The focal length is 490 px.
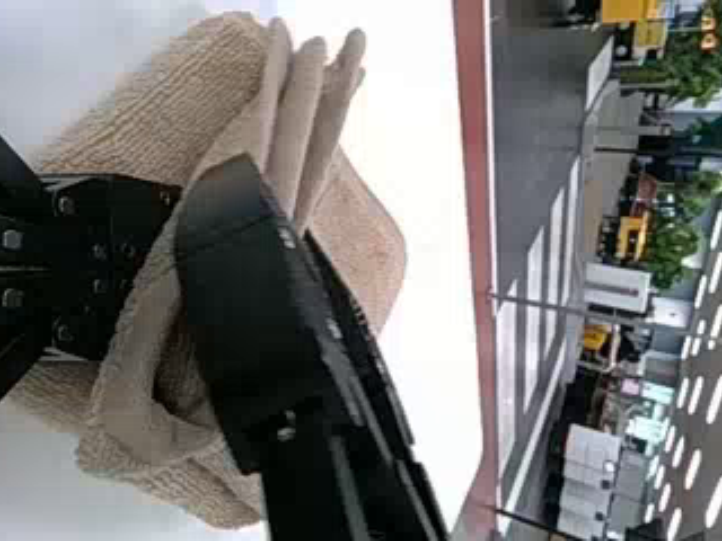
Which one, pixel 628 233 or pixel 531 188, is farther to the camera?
pixel 628 233

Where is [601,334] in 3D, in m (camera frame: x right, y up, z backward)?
(4.457, -1.193, -8.895)

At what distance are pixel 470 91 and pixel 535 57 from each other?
1469 millimetres

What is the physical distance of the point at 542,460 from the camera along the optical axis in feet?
25.269

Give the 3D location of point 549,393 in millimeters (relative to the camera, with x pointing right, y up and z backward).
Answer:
(2787, -1820, -7129)

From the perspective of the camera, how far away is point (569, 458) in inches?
307.13

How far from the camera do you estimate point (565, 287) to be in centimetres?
660.3

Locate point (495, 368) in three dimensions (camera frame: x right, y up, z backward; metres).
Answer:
(1.157, -0.845, -4.175)

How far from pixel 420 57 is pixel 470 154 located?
2599 mm

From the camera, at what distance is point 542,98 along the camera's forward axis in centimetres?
417.0

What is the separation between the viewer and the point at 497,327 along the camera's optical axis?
3988 millimetres

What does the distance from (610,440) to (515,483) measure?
274.2cm

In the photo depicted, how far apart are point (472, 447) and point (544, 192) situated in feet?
14.881

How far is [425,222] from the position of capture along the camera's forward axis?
44.8 cm

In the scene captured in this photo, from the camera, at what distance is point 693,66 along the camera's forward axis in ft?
23.795

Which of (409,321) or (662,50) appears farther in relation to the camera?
(662,50)

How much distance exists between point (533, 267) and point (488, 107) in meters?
2.337

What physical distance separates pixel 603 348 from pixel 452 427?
964.5 centimetres

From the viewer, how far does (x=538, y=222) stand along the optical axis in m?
4.733

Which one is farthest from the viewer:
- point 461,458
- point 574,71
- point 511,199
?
point 574,71

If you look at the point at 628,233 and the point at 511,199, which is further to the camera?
the point at 628,233

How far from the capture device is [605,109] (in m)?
7.128

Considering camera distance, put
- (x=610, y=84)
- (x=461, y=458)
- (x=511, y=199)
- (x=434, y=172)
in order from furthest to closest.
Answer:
(x=610, y=84) > (x=511, y=199) > (x=461, y=458) > (x=434, y=172)
